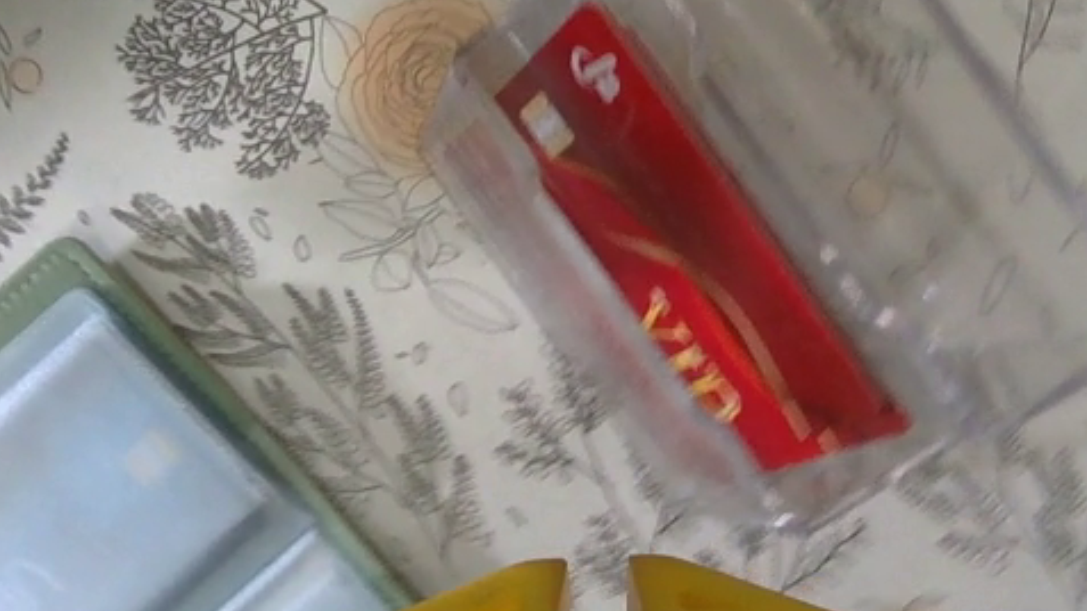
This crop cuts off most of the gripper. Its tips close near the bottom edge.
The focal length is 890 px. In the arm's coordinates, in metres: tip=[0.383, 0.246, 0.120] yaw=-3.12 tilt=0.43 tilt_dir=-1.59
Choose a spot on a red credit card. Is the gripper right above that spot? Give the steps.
Red credit card: pixel (687, 308)
Where the gripper would land: (584, 420)
Error right in the picture ≈ 0.019 m
Error up in the picture ≈ 0.027 m
Picture right, in the arm's axes = (cos(yaw), sin(yaw)) = (cos(-3.12), sin(-3.12)) = (-1.000, -0.022)
Picture up, in the arm's axes = (-sin(yaw), cos(yaw)) = (0.022, -1.000)
Move = error right × picture right + error up × picture up = 0.019 × (-1.000, -0.022) + 0.027 × (0.022, -1.000) = (-0.018, -0.027) m
Target = tip + move = (0.383, 0.246) + (-0.018, -0.027) = (0.365, 0.219) m
Length of the move = √((-0.018)² + (-0.027)²) = 0.032 m
Lined up (within 0.02 m)? 0.032 ≥ 0.02, so no
